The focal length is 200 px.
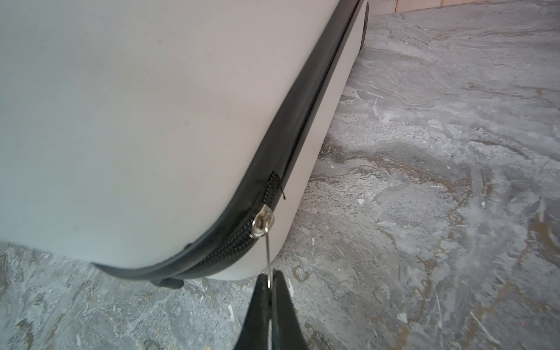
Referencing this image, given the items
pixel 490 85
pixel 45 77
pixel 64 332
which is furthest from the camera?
pixel 490 85

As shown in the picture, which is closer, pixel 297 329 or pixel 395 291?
pixel 297 329

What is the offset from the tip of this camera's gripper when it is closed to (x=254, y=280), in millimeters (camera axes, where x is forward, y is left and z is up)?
(81, 9, -41)

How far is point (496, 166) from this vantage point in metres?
0.174

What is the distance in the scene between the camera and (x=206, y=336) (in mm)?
163

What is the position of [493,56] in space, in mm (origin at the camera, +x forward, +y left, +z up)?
(242, -282, 133)

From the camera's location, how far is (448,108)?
219 millimetres

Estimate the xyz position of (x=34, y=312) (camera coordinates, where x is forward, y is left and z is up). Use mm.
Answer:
(219, 260, -149)

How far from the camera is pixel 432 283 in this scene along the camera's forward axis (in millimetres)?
143

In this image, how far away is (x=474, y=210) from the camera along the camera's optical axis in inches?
6.32

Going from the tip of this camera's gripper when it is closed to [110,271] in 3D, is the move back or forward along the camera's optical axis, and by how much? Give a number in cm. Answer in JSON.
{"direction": "back", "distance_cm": 1.9}

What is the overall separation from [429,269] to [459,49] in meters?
0.287

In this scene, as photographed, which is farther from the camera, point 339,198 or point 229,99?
point 339,198

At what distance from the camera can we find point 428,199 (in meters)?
0.174

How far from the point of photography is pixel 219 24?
5.9 cm

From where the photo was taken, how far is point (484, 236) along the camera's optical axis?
0.491 ft

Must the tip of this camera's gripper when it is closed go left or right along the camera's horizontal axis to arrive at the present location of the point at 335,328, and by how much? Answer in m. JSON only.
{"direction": "right", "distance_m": 0.052}

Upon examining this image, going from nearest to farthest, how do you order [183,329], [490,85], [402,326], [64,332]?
[402,326] < [183,329] < [64,332] < [490,85]

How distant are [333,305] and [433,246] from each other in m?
0.091

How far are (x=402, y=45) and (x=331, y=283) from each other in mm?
343

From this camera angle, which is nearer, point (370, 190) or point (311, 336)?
point (311, 336)

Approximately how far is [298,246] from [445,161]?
16.2 cm

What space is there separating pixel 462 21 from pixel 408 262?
0.363 meters

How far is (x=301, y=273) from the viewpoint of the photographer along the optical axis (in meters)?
0.169

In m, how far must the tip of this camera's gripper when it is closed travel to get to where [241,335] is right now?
0.035

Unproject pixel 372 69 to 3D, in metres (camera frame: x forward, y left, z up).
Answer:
(0.289, -0.158, 0.141)

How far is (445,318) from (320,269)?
8.4 cm
